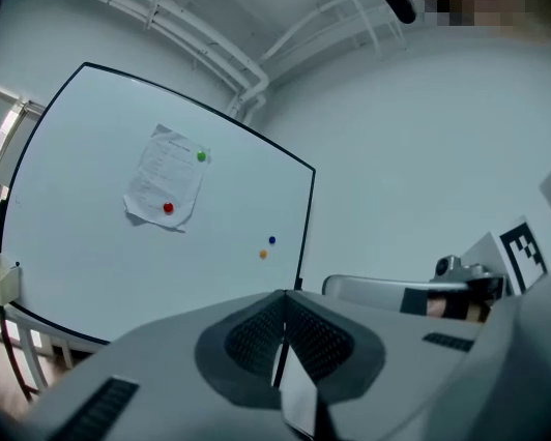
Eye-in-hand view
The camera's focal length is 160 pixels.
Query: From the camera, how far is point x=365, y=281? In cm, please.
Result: 9.3cm.
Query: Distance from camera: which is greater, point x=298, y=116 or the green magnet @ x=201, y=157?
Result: Point x=298, y=116.
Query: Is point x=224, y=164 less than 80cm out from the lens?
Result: Yes.
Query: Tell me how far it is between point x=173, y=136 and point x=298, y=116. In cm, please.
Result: 133.6cm.
